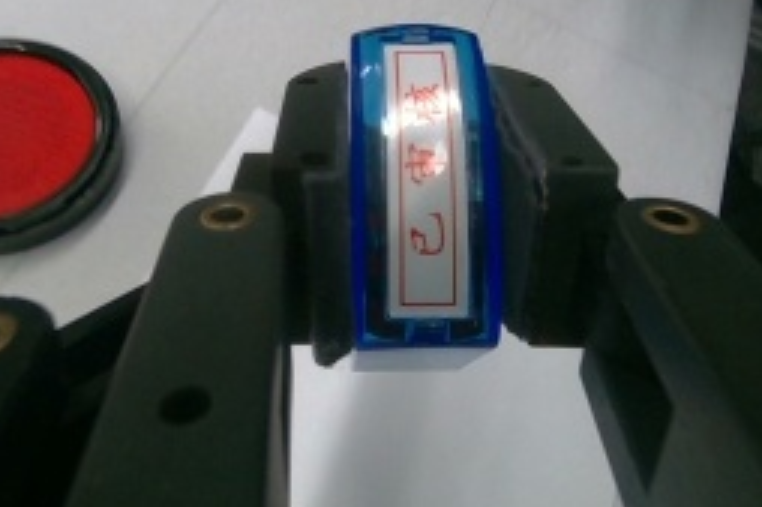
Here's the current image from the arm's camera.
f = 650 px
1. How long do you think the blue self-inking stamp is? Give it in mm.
44 mm
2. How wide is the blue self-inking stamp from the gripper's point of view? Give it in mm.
19 mm
